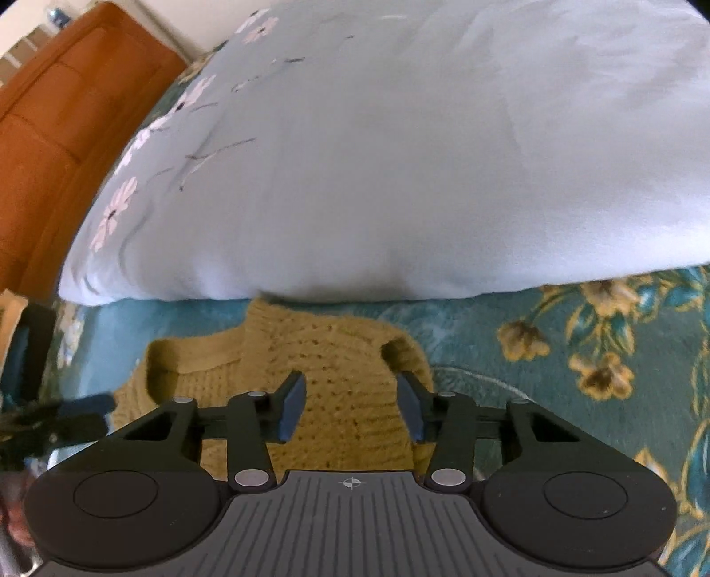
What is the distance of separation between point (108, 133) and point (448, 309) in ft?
4.212

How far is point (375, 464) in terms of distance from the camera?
16.1cm

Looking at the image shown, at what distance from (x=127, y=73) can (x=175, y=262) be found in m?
1.254

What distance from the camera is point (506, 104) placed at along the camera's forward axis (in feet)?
0.559

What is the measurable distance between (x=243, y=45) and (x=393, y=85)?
73.2 cm

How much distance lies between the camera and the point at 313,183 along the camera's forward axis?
221 mm

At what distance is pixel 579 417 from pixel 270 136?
330 mm

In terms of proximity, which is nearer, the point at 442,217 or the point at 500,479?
the point at 500,479

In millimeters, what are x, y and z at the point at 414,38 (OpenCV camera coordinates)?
(64, -273, 256)

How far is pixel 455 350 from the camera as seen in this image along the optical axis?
0.181 m

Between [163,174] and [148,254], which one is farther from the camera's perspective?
[163,174]

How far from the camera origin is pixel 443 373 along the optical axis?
0.178 meters

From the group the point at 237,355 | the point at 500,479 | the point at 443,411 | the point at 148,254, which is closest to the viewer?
the point at 500,479

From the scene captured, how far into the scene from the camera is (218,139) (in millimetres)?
346

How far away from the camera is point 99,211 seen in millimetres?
471

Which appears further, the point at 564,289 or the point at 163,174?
the point at 163,174

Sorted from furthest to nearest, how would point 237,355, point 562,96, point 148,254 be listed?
point 148,254
point 237,355
point 562,96

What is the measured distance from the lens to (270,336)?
0.700 ft

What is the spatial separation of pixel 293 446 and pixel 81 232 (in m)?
0.617

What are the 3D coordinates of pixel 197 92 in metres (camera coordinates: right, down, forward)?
(-0.360, -0.492, 0.594)

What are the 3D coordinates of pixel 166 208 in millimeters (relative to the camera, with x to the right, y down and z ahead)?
(-212, -108, 324)

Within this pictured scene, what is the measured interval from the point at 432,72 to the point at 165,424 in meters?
0.286

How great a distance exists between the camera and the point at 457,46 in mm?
217
